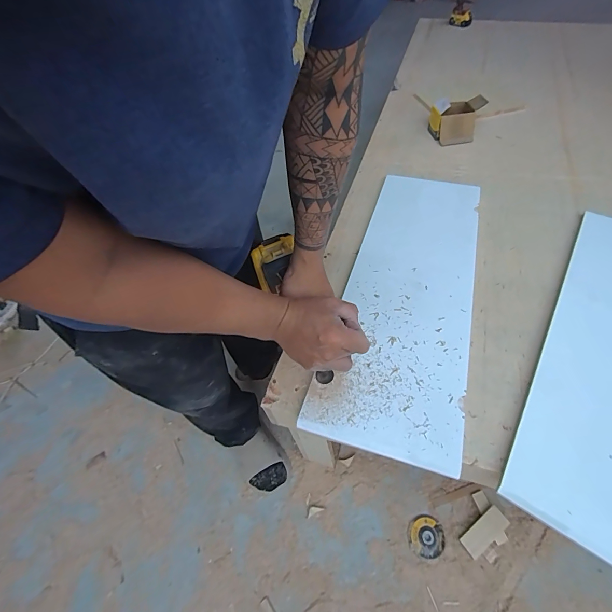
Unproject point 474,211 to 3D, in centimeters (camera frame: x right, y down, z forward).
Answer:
(47.2, -26.4, 88.4)

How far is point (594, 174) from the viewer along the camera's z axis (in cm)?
96.2

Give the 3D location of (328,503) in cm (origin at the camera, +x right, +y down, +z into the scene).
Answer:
(7.2, 53.7, 98.8)

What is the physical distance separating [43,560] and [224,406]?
2.295 ft

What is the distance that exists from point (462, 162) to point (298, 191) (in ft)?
2.774

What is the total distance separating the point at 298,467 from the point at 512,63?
6.376 ft

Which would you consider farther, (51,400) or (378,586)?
(51,400)

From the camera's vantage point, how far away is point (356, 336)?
444mm

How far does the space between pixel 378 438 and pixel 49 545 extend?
1.012 m

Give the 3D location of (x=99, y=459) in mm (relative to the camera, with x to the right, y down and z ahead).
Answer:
(-627, 465, 1168)

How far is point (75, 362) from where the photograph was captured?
1375 mm

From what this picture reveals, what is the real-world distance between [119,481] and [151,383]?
28.07 inches

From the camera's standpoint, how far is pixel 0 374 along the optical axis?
4.562 feet

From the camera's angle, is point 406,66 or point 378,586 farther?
point 406,66

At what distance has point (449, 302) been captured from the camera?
2.354ft

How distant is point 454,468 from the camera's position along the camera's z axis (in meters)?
0.547

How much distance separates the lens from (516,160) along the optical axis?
3.364ft

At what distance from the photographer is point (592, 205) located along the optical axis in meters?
0.860

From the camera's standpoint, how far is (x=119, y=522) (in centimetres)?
106.0

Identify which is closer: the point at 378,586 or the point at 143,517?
the point at 378,586

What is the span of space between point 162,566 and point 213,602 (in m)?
0.165

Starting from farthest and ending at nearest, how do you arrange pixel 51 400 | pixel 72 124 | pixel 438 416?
pixel 51 400, pixel 438 416, pixel 72 124

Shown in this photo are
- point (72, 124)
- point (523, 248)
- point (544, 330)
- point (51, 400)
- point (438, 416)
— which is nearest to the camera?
point (72, 124)
